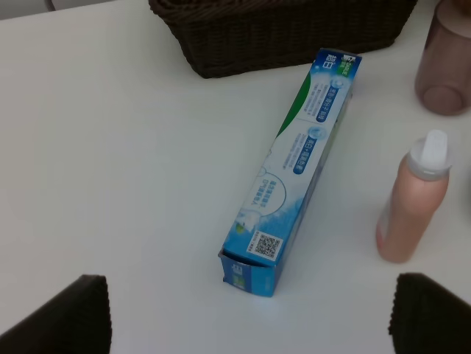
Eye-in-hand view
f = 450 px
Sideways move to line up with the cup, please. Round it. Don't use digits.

Eighteen centimetres to the right

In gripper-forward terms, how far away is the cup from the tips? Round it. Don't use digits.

Thirty-one centimetres

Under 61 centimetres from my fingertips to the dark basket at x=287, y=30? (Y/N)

Y

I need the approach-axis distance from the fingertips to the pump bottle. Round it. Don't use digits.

Seventeen centimetres

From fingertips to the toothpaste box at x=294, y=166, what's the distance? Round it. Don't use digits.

Twenty-four centimetres

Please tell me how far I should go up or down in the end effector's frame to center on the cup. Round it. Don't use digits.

Two centimetres up

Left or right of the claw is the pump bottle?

Right

